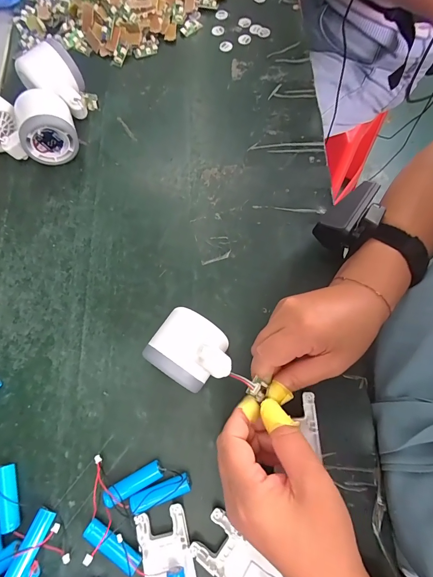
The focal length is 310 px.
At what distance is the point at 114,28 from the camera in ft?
1.39

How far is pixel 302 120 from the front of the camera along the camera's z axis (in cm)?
38.7

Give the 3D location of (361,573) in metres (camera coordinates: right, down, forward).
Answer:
(0.084, 0.167, 0.176)

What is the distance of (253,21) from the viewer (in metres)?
0.44

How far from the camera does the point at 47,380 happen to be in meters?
0.29

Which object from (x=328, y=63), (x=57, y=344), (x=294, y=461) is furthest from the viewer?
(x=328, y=63)

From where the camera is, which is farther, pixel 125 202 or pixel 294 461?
pixel 125 202

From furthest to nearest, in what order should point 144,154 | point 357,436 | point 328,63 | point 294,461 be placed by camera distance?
point 328,63 → point 144,154 → point 357,436 → point 294,461

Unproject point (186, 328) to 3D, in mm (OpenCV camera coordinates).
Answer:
(-25, 34, 257)

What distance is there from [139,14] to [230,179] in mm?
272

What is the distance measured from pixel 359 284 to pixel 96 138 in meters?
0.35

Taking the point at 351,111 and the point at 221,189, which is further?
the point at 351,111

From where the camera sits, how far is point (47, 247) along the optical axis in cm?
33.6

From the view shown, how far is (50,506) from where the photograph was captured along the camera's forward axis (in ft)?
0.83

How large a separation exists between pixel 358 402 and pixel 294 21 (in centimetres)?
49.4

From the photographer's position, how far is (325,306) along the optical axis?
0.818 feet

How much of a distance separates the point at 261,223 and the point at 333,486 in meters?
0.25

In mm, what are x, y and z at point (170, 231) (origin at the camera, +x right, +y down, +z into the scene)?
(-51, -61, 341)

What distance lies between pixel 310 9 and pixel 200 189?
496mm

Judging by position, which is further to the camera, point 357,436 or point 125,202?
point 125,202

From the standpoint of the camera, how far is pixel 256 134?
381 millimetres

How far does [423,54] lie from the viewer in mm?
609

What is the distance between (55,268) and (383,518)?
15.03 inches
